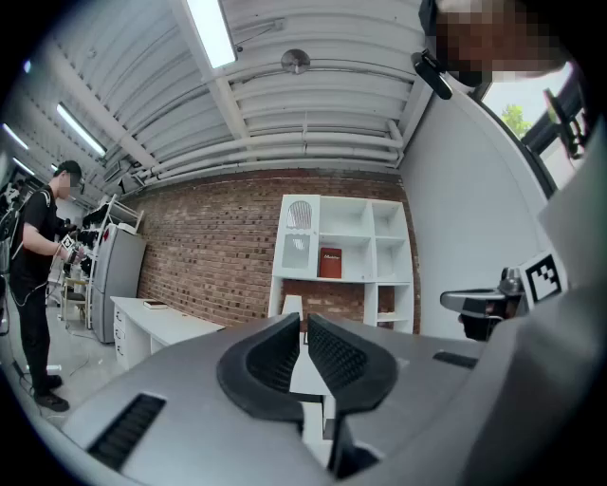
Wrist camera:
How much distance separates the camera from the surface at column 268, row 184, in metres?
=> Approximately 1.626m.
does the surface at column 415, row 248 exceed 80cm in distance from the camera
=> Yes.
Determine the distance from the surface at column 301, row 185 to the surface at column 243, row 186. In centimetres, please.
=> Approximately 73.5cm.
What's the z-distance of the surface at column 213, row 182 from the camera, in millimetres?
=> Approximately 1750mm.
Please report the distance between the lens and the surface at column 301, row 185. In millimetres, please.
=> Approximately 1577mm.
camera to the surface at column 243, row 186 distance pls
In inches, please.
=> Approximately 65.4in.
